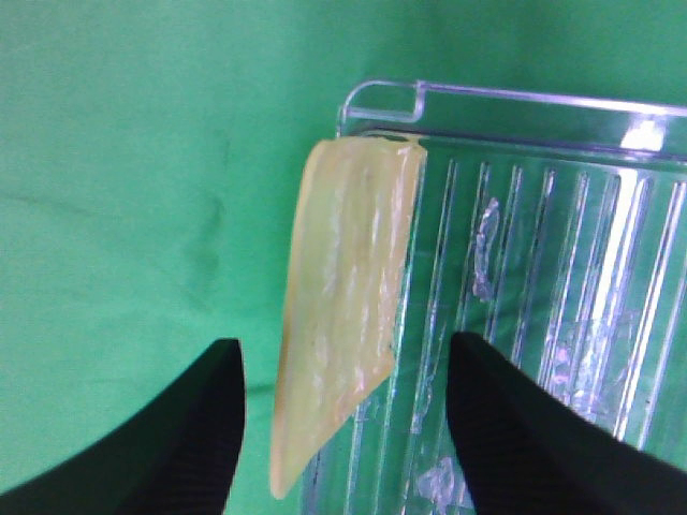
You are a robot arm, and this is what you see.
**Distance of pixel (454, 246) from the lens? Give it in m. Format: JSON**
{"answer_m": 0.192}

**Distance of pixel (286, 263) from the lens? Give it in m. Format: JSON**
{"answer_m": 0.198}

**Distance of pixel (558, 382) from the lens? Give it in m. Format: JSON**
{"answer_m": 0.202}

